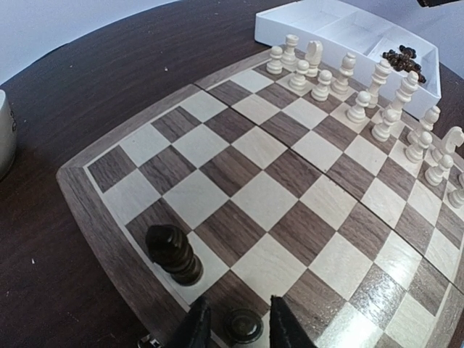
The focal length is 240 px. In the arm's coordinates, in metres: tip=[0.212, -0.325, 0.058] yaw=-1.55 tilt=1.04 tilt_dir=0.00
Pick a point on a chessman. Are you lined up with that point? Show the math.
Chessman: at (243, 326)
Going straight down, the gripper lands at: (239, 311)
Gap right in the picture ≈ 0.002 m
Gap up in the picture ≈ -0.007 m
Picture right, in the arm's axes = (cos(yaw), sin(yaw)) = (cos(-1.55), sin(-1.55)) = (0.021, -1.000)
Picture up, in the arm's axes = (-sin(yaw), cos(yaw)) = (1.000, 0.021)
Move = gap right × picture right + gap up × picture up = 0.002 × (0.021, -1.000) + (-0.007) × (1.000, 0.021) = (-0.007, -0.002) m
Target = tip + move = (0.212, -0.325) + (-0.007, -0.002) = (0.205, -0.327) m
Distance to move = √((-0.007)² + (-0.002)²) = 0.007 m
Lined up (within 0.02 m)? 0.007 < 0.02, so yes
